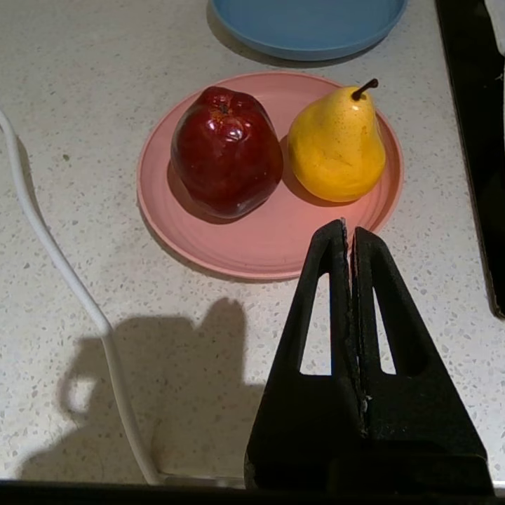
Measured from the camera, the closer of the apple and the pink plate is the apple.
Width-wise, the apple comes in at 7.3 centimeters.
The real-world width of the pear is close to 6.2 centimeters.
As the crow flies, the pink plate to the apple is 7.2 centimeters.
